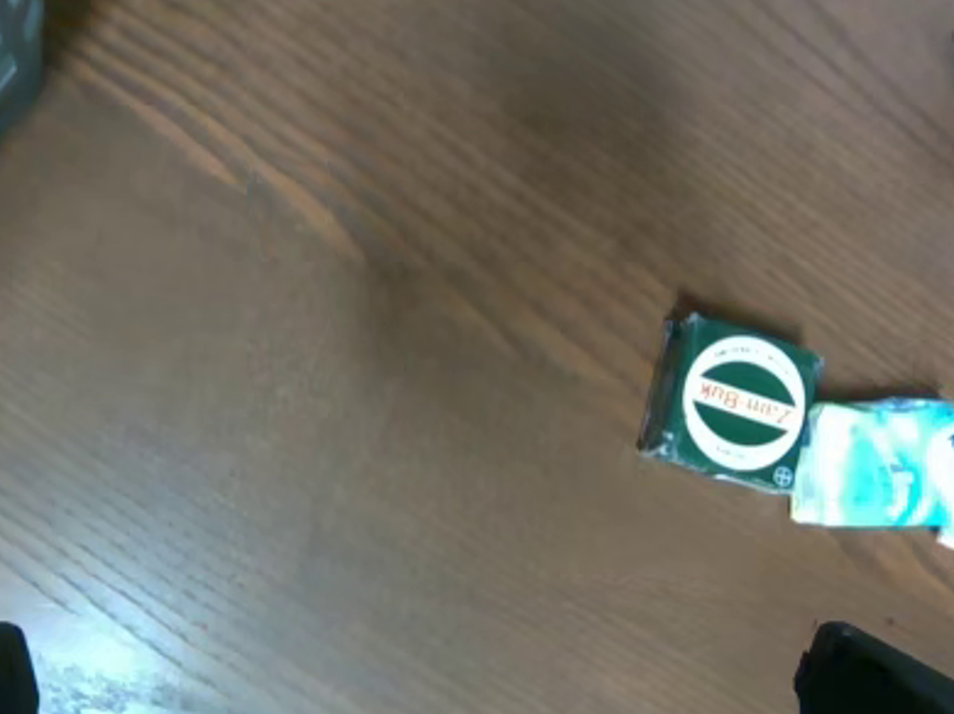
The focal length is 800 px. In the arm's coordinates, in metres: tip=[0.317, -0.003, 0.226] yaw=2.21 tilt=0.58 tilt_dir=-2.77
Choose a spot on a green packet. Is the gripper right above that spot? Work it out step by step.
Green packet: at (732, 392)
Going straight down, the gripper lands at: (306, 529)
Gap right in the image ≈ 0.173 m
Gap up in the image ≈ 0.058 m
Image right, in the arm's axes = (cos(yaw), sin(yaw)) = (cos(2.21), sin(2.21)) = (-0.597, 0.803)
Image up, in the arm's axes = (-sin(yaw), cos(yaw)) = (-0.803, -0.597)
Move = gap right × image right + gap up × image up = 0.173 × (-0.597, 0.803) + 0.058 × (-0.803, -0.597) = (-0.150, 0.104) m
Target = tip + move = (0.317, -0.003) + (-0.150, 0.104) = (0.167, 0.101) m
Length of the move = √((-0.150)² + 0.104²) = 0.183 m
Lined up (within 0.02 m)? 0.183 ≥ 0.02, so no
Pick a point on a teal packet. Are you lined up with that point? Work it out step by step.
Teal packet: at (884, 473)
Going straight down, the gripper lands at: (306, 529)
Gap right in the image ≈ 0.238 m
Gap up in the image ≈ 0.026 m
Image right, in the arm's axes = (cos(yaw), sin(yaw)) = (cos(2.21), sin(2.21)) = (-0.597, 0.803)
Image up, in the arm's axes = (-sin(yaw), cos(yaw)) = (-0.803, -0.597)
Move = gap right × image right + gap up × image up = 0.238 × (-0.597, 0.803) + 0.026 × (-0.803, -0.597) = (-0.163, 0.176) m
Target = tip + move = (0.317, -0.003) + (-0.163, 0.176) = (0.154, 0.173) m
Length of the move = √((-0.163)² + 0.176²) = 0.240 m
Lined up (within 0.02 m)? 0.240 ≥ 0.02, so no
